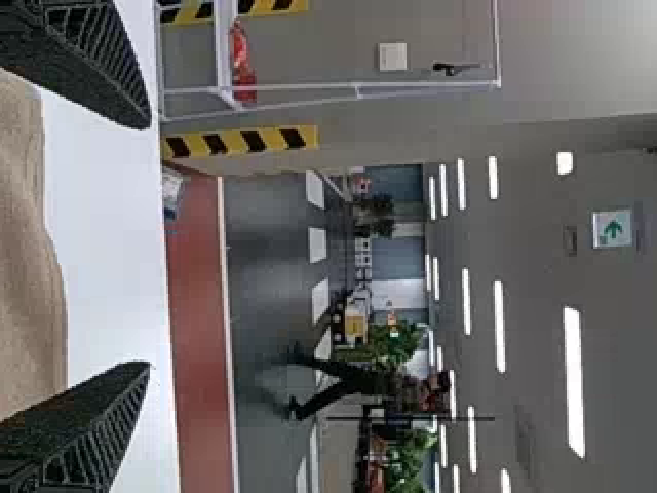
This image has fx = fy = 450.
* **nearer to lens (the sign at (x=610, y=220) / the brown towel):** the brown towel
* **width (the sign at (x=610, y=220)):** 0.23 m
